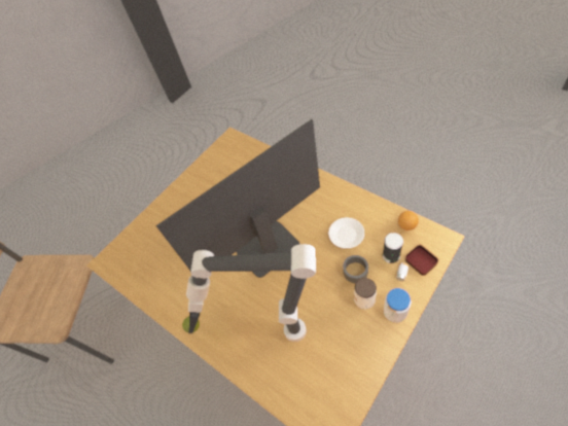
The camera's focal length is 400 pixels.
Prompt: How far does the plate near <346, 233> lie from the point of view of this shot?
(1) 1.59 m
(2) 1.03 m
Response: 1

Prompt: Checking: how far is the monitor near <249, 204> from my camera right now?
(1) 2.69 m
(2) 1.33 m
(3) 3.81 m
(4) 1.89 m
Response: 2

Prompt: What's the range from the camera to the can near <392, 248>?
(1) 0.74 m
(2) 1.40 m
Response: 2

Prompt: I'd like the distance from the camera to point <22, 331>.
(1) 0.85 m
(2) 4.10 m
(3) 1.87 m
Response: 3

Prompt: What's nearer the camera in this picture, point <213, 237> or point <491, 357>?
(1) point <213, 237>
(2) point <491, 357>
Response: 1

